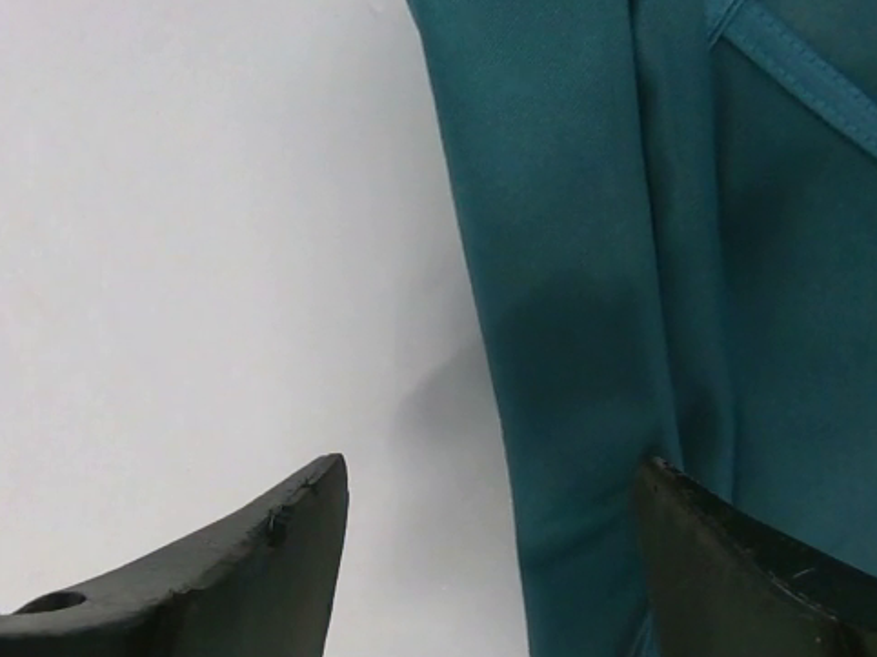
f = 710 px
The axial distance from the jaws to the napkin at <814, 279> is four centimetres.
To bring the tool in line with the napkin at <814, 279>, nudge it right.
